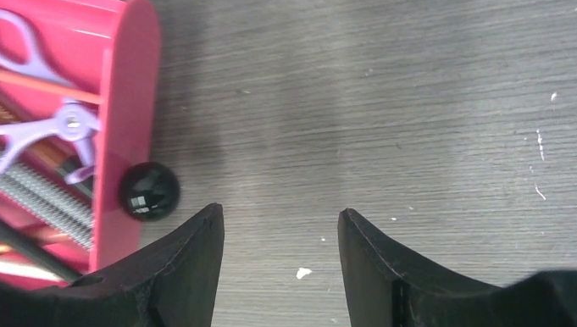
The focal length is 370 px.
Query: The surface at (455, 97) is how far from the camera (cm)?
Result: 19.8cm
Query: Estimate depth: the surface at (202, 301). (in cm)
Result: 11.1cm
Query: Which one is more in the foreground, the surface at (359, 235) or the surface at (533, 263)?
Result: the surface at (359, 235)
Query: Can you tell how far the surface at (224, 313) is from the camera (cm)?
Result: 25.5cm
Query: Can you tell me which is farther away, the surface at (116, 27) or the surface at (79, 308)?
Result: the surface at (116, 27)
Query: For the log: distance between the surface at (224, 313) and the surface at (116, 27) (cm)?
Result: 19.6cm
